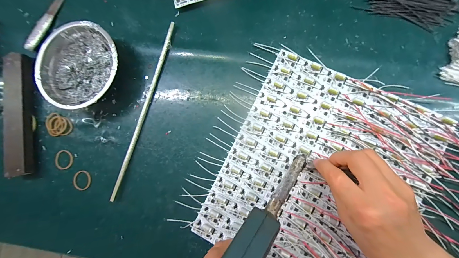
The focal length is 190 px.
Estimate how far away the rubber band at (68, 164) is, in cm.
30.6
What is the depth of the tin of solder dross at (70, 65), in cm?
29.3
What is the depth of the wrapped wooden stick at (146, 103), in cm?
29.2
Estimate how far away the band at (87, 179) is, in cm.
29.8
